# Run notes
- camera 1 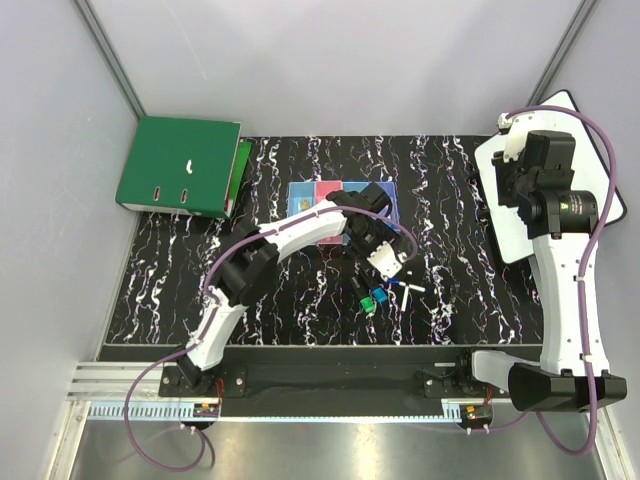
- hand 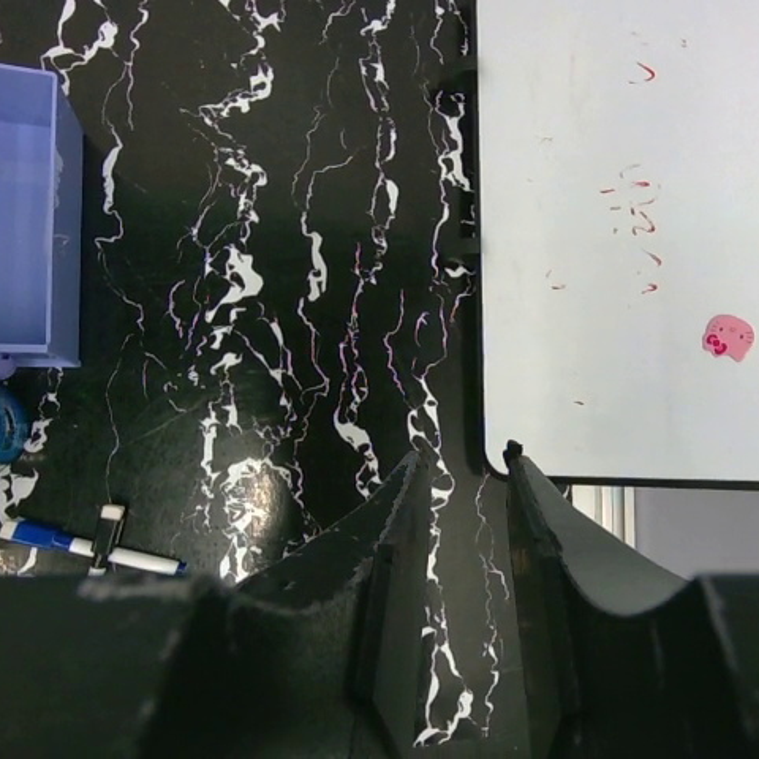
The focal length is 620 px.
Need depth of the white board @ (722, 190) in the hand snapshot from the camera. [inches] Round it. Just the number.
15

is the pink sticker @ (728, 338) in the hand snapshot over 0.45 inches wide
yes

